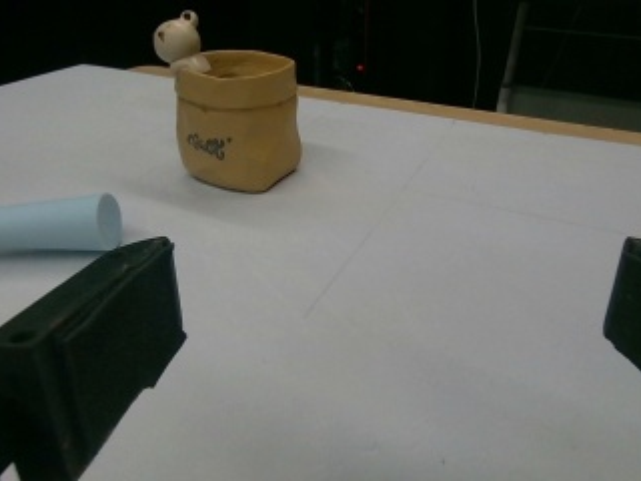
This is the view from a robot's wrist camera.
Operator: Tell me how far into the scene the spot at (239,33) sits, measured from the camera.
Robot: Approximately 135.1 cm.
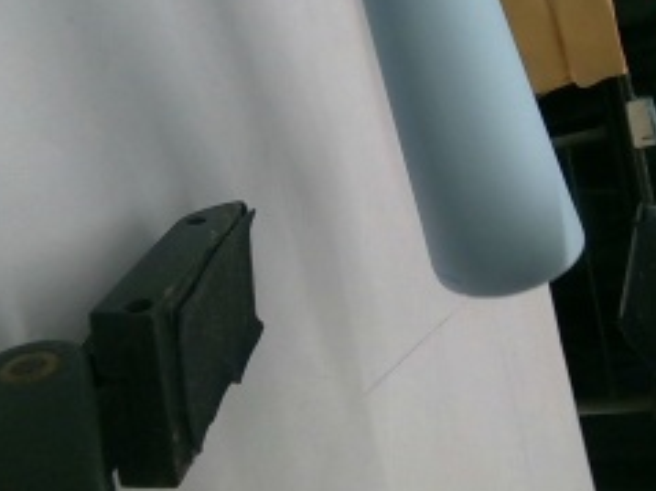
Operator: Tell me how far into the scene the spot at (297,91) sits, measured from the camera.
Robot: Approximately 15.3 cm.
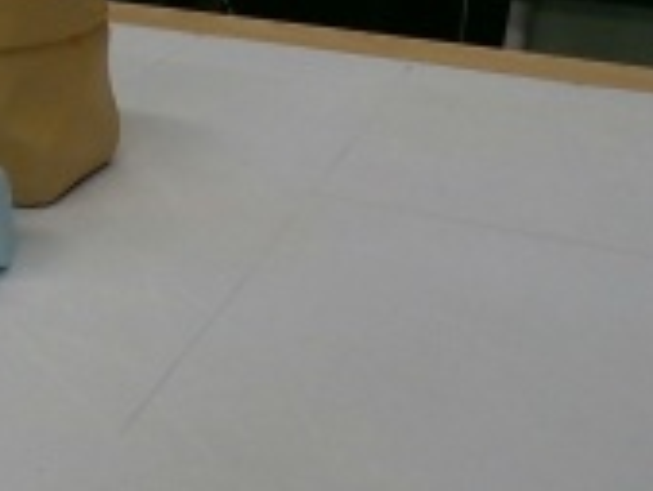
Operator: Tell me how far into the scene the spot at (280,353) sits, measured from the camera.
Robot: Approximately 23.2 cm.
